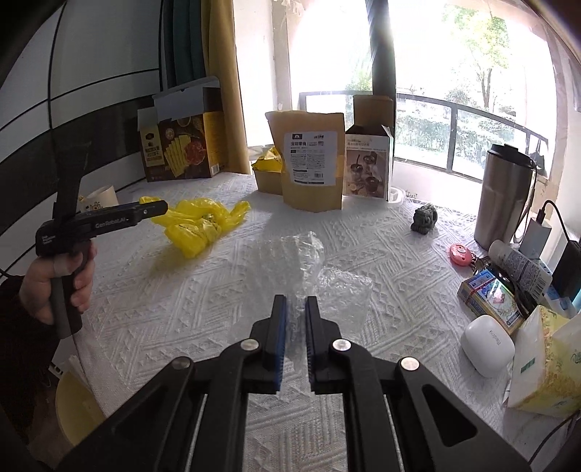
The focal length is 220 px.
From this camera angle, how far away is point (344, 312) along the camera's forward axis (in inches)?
5.47

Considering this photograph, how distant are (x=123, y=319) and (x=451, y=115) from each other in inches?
90.05

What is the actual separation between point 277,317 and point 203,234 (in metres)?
0.24

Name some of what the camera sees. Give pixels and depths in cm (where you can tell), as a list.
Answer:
- small carton (368, 163): 38.6 cm
- kraft pouch (312, 163): 36.9 cm
- clear bubble-wrap sheet (312, 268)
- cracker box (178, 149): 62.0 cm

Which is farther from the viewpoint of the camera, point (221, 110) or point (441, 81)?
point (441, 81)

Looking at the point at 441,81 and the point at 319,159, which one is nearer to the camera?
the point at 319,159

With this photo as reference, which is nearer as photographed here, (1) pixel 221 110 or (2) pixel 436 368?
(2) pixel 436 368

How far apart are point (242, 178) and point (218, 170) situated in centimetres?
12.9

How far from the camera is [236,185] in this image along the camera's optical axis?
576 millimetres

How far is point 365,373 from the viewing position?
0.192 ft

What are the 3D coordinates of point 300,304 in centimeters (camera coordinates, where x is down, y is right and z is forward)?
(3.8, 0.4, 13.4)

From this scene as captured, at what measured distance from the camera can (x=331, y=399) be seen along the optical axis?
0.14 meters

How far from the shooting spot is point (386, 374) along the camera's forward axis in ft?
0.20

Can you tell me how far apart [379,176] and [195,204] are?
331 millimetres

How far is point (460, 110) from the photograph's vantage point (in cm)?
124.8

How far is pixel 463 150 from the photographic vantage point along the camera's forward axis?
4.690 feet

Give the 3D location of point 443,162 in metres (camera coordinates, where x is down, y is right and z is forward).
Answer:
(-0.744, 1.387, 1.620)

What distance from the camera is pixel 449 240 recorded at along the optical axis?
0.29m
